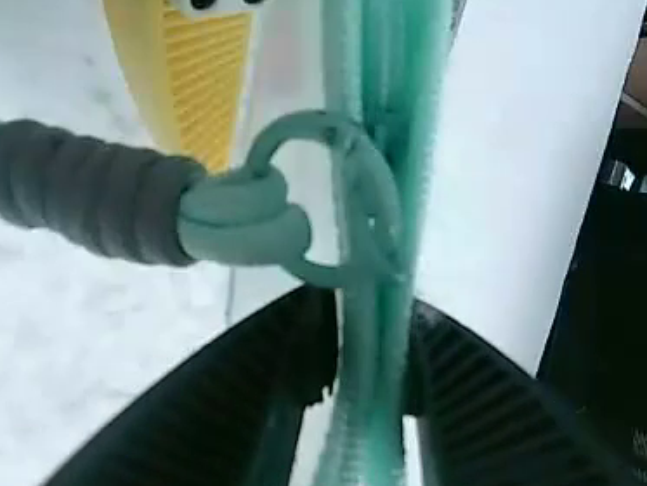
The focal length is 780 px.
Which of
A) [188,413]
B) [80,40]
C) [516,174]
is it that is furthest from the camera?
[516,174]

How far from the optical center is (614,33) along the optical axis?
2.063 feet

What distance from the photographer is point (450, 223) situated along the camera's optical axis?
0.529m

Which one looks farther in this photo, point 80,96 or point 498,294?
point 498,294

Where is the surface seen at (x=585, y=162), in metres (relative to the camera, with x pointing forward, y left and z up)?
(0.637, -0.219, 0.067)

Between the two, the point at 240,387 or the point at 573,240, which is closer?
the point at 240,387

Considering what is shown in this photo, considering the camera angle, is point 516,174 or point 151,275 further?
point 516,174

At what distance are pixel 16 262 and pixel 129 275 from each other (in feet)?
0.169

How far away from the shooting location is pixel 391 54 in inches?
5.18

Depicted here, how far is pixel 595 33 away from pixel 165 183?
1.830 feet

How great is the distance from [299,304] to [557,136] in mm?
518

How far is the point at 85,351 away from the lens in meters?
0.372

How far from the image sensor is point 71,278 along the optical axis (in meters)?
0.357

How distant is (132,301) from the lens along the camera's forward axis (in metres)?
0.380

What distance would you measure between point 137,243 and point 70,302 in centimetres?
24.0

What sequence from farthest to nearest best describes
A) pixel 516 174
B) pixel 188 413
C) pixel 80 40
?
pixel 516 174, pixel 80 40, pixel 188 413

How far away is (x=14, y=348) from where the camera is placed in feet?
1.145

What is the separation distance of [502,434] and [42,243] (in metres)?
0.285

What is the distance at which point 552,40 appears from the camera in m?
0.569

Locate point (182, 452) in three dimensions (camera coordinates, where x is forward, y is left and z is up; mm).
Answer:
(97, 16, -25)

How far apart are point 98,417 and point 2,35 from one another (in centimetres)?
18.1

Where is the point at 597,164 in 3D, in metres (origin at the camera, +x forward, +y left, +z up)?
(0.651, -0.235, 0.067)

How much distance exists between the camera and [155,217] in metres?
0.134
